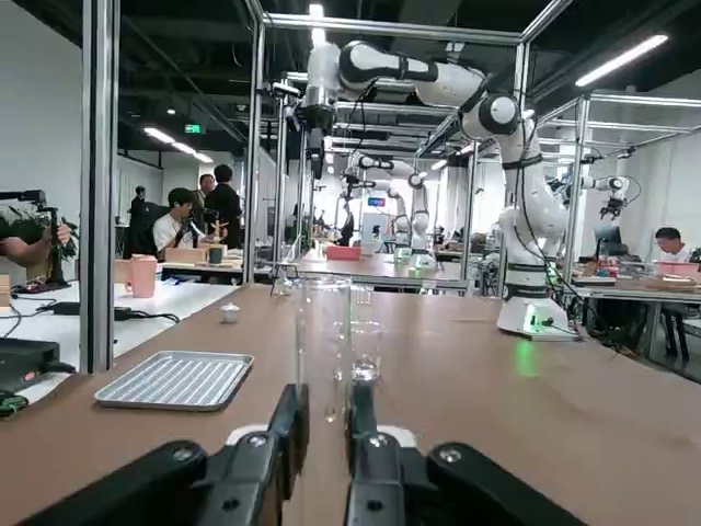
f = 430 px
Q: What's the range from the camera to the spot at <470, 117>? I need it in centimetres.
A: Roughly 113.6 cm
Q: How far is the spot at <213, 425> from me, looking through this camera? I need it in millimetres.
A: Roughly 585 mm
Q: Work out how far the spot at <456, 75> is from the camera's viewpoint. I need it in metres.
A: Roughly 1.121 m
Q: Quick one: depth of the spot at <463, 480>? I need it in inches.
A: Roughly 3.6 in
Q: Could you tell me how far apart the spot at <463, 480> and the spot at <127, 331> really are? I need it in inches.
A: Roughly 44.7 in
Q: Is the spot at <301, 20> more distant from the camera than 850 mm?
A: Yes
